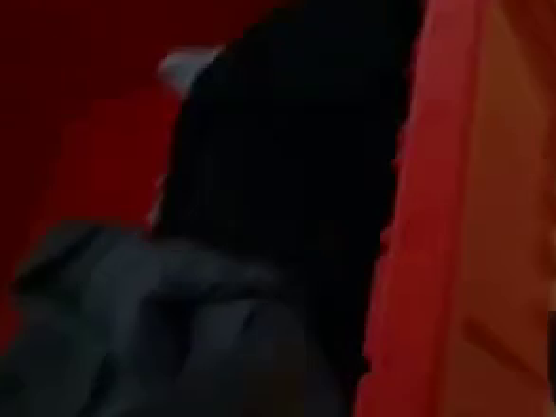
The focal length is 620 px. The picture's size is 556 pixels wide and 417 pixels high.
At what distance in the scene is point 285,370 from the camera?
92 millimetres

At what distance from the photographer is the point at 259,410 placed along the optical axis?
0.260 ft

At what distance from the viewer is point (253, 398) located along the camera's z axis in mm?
77

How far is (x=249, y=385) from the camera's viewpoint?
0.08 m
